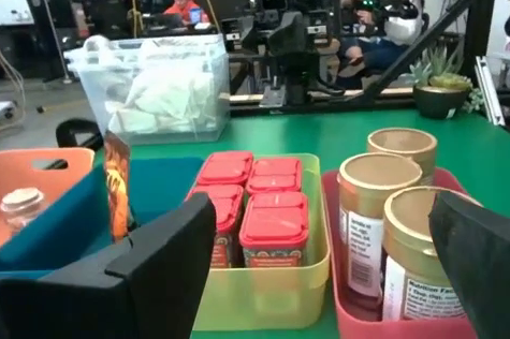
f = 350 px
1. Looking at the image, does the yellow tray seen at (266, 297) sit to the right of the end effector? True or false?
False.
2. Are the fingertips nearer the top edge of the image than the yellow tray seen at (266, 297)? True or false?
True.
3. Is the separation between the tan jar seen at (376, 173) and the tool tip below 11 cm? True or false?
False.
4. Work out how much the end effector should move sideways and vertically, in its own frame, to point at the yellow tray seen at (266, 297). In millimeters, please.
Left: 27 mm, then down: 133 mm.
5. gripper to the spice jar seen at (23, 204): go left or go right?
Left.
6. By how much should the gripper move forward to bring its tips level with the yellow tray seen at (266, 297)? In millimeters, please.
Around 105 mm.
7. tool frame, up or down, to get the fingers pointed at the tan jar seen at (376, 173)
Down.
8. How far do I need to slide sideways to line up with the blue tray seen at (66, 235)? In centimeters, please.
Left: 22.7 cm.
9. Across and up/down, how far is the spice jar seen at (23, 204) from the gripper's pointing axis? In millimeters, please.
Left: 280 mm, then down: 115 mm.
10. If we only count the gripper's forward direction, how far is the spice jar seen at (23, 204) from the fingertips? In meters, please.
Around 0.210 m.
